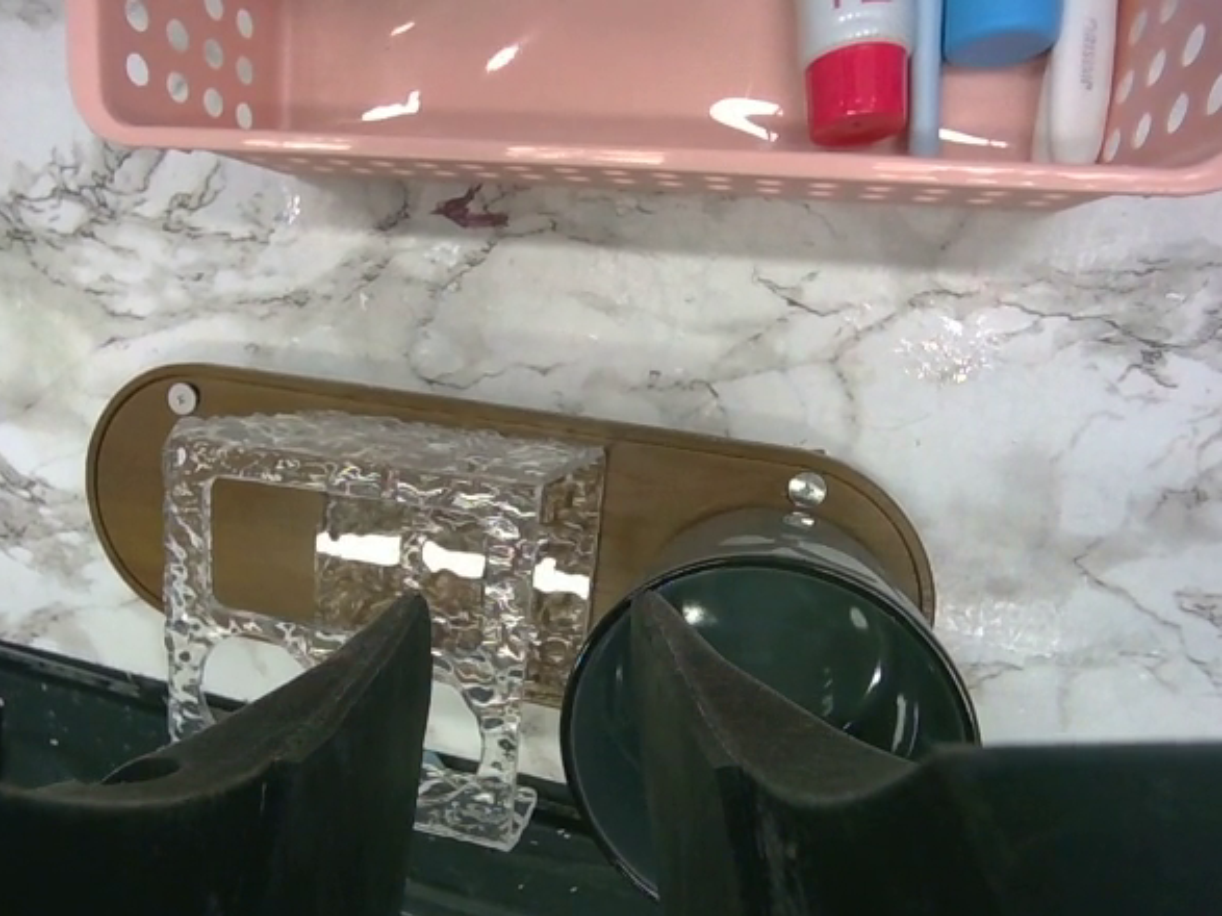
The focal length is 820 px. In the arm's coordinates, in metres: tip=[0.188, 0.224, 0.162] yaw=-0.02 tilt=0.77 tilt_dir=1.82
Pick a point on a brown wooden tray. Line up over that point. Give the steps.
Brown wooden tray: at (669, 477)
Where the gripper would land: (639, 517)
Error right in the image ≈ 0.010 m
Error up in the image ≈ 0.013 m
Image right, in the arm's axes = (cos(yaw), sin(yaw)) = (cos(-0.02), sin(-0.02)) = (1.000, -0.020)
Image up, in the arm's axes = (-sin(yaw), cos(yaw)) = (0.020, 1.000)
Move = error right × image right + error up × image up = 0.010 × (1.000, -0.020) + 0.013 × (0.020, 1.000) = (0.010, 0.013) m
Goal = tip + move = (0.188, 0.224) + (0.010, 0.013) = (0.198, 0.237) m
Length of the move = √(0.010² + 0.013²) = 0.016 m
Lined up to begin with (within 0.02 m)? 0.016 < 0.02, so yes
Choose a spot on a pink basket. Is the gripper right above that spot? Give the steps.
Pink basket: at (669, 94)
Where the gripper would land: (639, 517)
Error right in the image ≈ 0.007 m
Error up in the image ≈ 0.136 m
Image right, in the arm's axes = (cos(yaw), sin(yaw)) = (cos(-0.02), sin(-0.02)) = (1.000, -0.020)
Image up, in the arm's axes = (-sin(yaw), cos(yaw)) = (0.020, 1.000)
Move = error right × image right + error up × image up = 0.007 × (1.000, -0.020) + 0.136 × (0.020, 1.000) = (0.010, 0.136) m
Goal = tip + move = (0.188, 0.224) + (0.010, 0.136) = (0.198, 0.360) m
Length of the move = √(0.010² + 0.136²) = 0.136 m
Lined up (within 0.02 m)? 0.136 ≥ 0.02, so no
